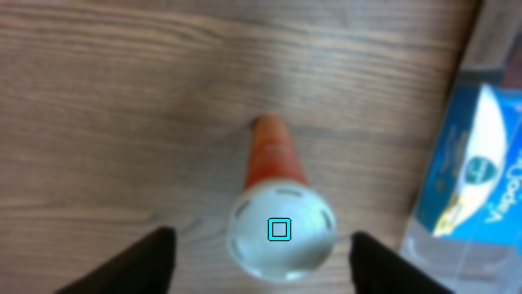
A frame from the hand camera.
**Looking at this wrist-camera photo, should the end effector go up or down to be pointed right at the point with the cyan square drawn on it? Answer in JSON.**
{"result": "up"}

